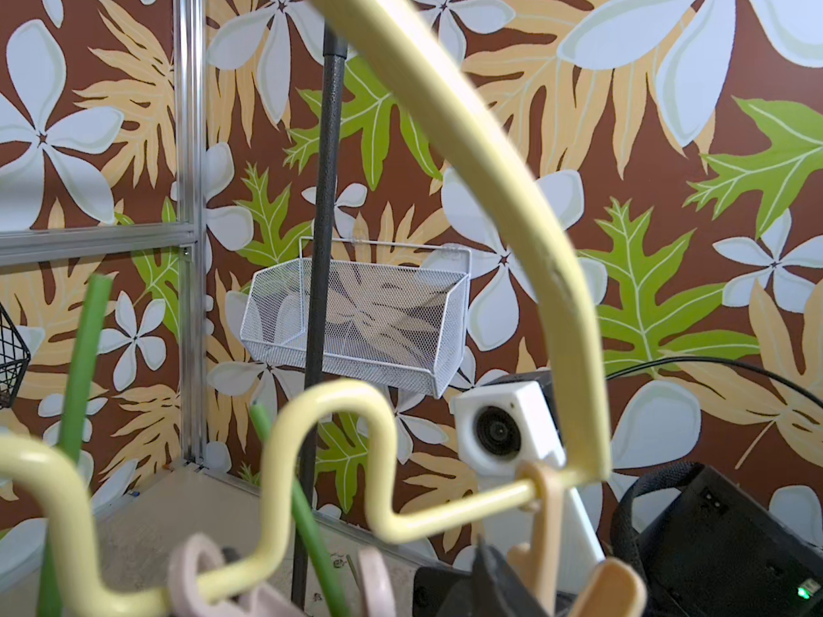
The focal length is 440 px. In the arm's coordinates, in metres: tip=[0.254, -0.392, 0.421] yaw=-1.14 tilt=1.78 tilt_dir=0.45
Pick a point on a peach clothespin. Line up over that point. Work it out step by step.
Peach clothespin: pixel (606, 612)
Spot straight below the gripper: (362, 571)
Error right in the picture ≈ 0.063 m
Error up in the picture ≈ 0.010 m, after correcting for the viewing angle (in raw pixels, the point is below the landing spot)
Picture right, in the arm's axes = (cos(yaw), sin(yaw)) = (cos(-1.14), sin(-1.14)) = (0.418, -0.909)
Picture up, in the arm's axes = (-sin(yaw), cos(yaw)) = (0.909, 0.418)
Move = error right × picture right + error up × picture up = 0.063 × (0.418, -0.909) + 0.010 × (0.909, 0.418) = (0.035, -0.053) m
New position = tip + move = (0.254, -0.392) + (0.035, -0.053) = (0.289, -0.445) m
Length of the move = √(0.035² + (-0.053)²) = 0.064 m
Lined up before the move (within 0.02 m)? 0.064 ≥ 0.02, so no
